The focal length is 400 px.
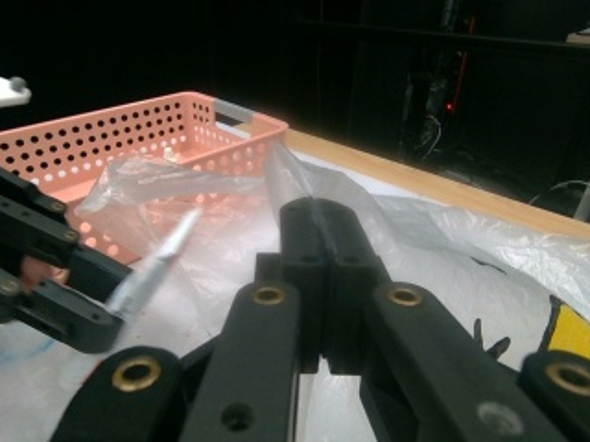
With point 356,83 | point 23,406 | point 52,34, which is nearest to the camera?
point 23,406

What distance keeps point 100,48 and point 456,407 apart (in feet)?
4.530

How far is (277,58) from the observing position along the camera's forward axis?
1478 millimetres

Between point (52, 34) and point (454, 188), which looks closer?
point (454, 188)

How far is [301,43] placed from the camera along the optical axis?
141.9 cm

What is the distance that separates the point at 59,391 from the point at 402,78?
168.4 centimetres

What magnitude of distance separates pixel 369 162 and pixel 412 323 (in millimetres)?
528

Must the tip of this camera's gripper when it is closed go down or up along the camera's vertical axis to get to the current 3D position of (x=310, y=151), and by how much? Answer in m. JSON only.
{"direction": "up", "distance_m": 0.111}

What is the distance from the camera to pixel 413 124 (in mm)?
1918

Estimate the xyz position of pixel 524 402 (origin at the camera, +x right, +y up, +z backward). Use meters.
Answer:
(0.028, -0.022, -0.049)

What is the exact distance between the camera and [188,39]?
4.598 feet

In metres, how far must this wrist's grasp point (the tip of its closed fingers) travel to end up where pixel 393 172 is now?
0.458

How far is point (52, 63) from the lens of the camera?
107.7 centimetres

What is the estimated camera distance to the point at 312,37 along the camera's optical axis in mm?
1373

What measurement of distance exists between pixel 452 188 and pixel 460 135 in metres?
1.632

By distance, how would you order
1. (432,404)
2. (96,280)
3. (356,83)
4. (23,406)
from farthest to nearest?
(356,83) → (23,406) → (96,280) → (432,404)

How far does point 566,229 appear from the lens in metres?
0.418

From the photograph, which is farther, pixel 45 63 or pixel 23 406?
pixel 45 63

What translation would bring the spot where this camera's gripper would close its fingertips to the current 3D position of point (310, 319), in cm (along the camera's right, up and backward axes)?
(-0.2, -1.3, 3.2)

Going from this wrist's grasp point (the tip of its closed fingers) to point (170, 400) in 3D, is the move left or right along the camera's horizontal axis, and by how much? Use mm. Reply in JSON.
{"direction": "left", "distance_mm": 21}

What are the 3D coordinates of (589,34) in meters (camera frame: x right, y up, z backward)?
(0.742, 0.473, -1.031)

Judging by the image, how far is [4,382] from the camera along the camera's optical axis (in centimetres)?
25.2

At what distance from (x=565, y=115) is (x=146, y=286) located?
5.733 feet

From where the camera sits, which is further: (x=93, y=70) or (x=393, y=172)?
(x=93, y=70)

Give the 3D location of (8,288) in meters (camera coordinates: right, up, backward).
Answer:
(-0.118, -0.028, -0.159)

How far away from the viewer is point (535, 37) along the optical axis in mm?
1703

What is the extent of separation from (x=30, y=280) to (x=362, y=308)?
0.198m
